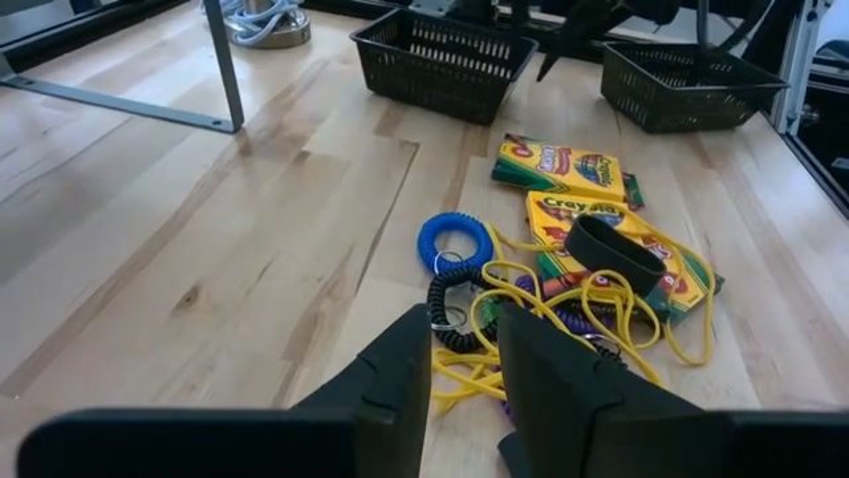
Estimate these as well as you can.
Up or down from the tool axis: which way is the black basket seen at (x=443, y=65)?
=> up
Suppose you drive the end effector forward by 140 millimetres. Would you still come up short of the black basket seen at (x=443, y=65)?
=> yep
